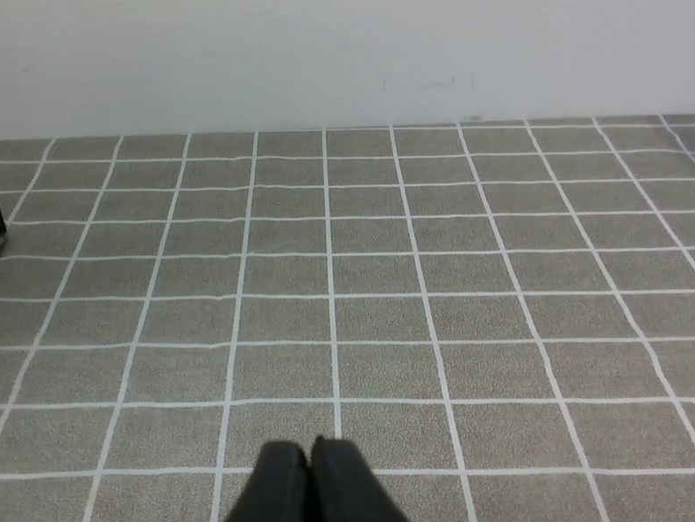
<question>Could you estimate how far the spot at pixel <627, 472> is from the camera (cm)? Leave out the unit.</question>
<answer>34.4</answer>
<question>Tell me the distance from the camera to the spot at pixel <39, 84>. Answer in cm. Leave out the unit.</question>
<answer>57.2</answer>
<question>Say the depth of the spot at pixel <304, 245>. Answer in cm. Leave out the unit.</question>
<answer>48.3</answer>
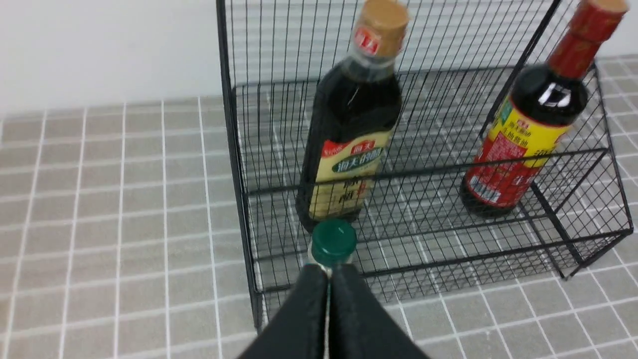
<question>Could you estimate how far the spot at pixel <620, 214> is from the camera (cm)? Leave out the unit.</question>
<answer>58.8</answer>
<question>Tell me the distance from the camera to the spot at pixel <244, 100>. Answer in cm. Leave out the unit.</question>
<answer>62.7</answer>
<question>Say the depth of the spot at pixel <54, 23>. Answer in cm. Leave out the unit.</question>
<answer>49.8</answer>
